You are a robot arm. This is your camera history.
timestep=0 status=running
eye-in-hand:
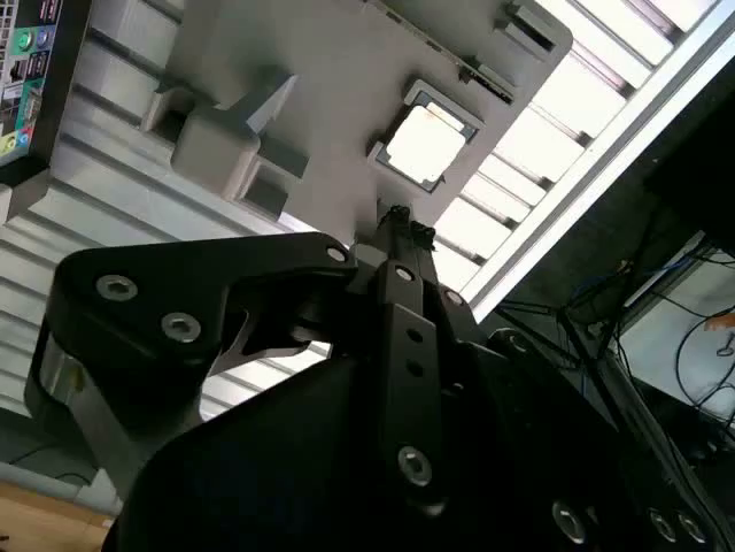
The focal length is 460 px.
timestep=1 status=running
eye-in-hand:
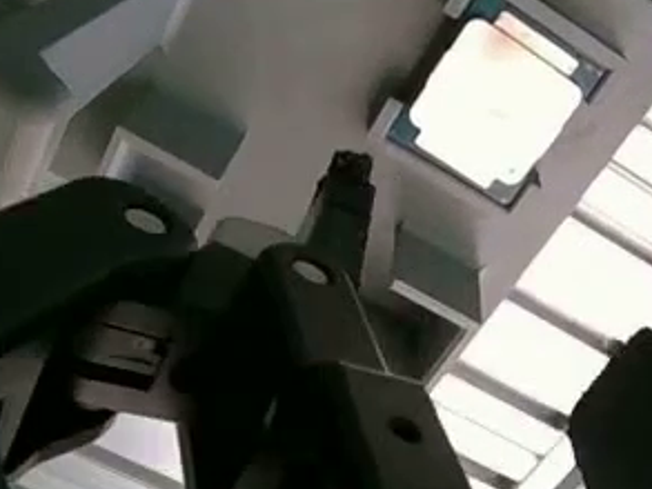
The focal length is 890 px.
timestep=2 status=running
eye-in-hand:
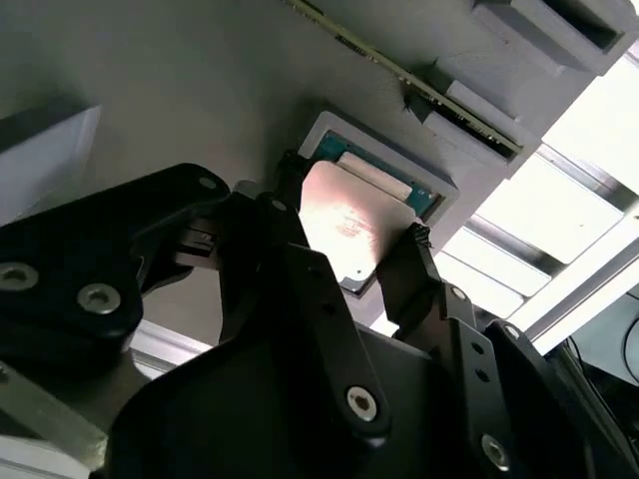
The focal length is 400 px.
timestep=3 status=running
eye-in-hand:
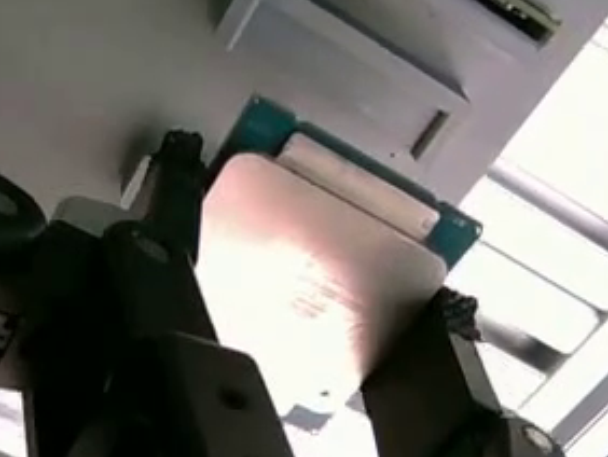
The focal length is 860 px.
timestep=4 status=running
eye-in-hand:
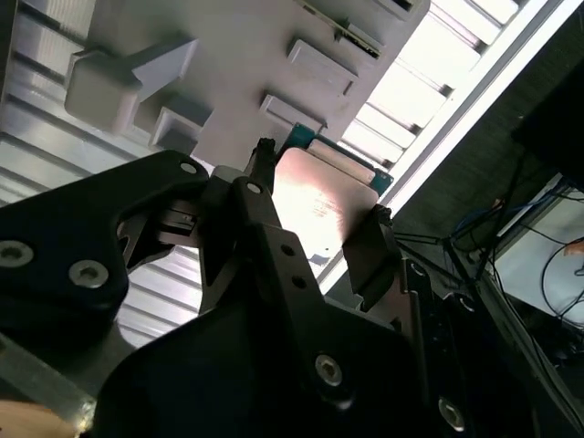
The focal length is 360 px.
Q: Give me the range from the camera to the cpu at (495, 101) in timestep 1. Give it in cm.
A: 27.7 cm
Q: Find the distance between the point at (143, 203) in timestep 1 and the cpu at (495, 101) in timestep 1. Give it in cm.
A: 18.4 cm
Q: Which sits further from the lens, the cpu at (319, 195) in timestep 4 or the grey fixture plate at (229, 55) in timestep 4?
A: the grey fixture plate
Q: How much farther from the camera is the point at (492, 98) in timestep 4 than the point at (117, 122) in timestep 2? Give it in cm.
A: 16.5 cm
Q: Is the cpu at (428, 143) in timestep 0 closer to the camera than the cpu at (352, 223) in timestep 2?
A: no
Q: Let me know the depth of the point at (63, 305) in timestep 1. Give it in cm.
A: 9.3 cm
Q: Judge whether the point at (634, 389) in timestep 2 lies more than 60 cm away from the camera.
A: yes
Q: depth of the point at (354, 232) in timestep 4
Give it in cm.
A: 15.1 cm
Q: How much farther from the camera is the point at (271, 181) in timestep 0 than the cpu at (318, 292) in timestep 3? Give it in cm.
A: 19.5 cm
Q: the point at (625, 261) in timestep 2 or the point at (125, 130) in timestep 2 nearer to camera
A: the point at (125, 130) in timestep 2
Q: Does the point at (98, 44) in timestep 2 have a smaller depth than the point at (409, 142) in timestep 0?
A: yes
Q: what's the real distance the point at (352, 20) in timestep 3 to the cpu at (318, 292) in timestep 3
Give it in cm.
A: 7.5 cm
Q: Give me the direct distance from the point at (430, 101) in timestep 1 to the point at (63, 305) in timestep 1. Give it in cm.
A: 20.3 cm
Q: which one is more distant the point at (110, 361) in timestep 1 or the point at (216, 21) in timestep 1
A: the point at (216, 21) in timestep 1
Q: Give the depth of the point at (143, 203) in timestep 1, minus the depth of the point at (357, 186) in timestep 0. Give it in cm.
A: -22.8 cm
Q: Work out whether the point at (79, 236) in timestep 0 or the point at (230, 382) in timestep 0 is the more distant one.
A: the point at (230, 382) in timestep 0
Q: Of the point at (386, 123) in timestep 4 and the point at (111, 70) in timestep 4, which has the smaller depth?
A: the point at (111, 70) in timestep 4
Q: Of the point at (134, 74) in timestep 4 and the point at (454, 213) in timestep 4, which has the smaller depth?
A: the point at (134, 74) in timestep 4
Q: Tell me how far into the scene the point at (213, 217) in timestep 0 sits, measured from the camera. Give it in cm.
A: 36.6 cm
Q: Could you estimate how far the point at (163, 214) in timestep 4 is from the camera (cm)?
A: 10.0 cm
